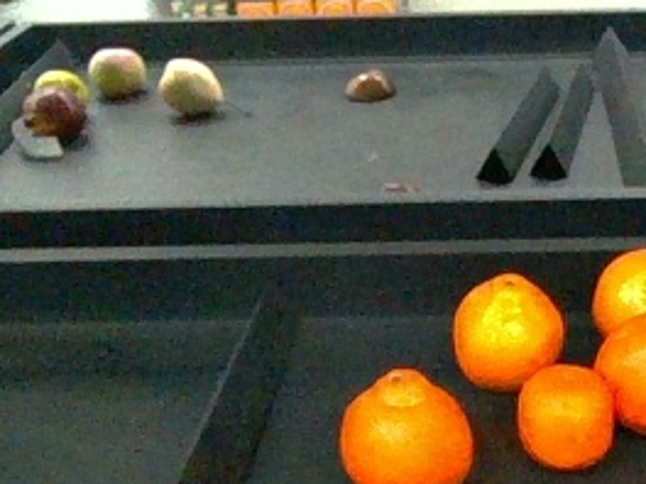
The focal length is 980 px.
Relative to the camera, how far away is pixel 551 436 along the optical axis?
0.698m

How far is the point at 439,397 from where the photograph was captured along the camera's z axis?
0.702 m

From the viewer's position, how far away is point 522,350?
2.567 ft

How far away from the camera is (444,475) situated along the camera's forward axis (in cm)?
67.8

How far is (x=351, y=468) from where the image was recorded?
0.700 m

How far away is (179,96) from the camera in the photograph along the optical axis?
1.511m
